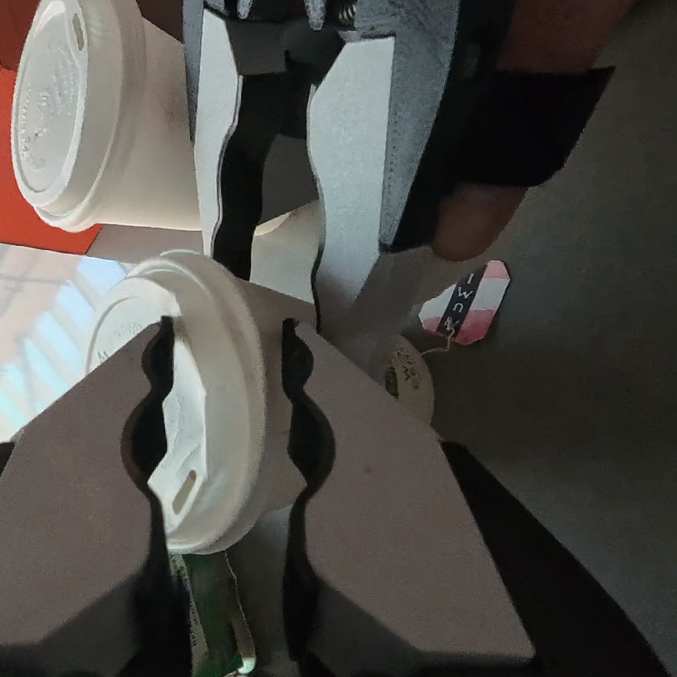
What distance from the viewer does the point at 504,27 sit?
110mm

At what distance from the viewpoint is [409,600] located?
6.9 cm

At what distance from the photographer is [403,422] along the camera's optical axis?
0.101 m

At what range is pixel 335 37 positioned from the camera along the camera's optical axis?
168 millimetres

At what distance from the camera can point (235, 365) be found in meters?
0.137

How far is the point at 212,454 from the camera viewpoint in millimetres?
134

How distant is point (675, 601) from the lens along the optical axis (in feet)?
0.597

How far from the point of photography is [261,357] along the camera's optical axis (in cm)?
13.8

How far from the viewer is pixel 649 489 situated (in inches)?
7.43

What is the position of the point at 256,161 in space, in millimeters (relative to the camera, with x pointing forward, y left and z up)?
(179, 29, 54)

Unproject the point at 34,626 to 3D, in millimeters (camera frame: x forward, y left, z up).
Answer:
(56, 35, -34)

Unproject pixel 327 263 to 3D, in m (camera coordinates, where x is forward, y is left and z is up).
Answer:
(0.143, 0.005, 0.018)
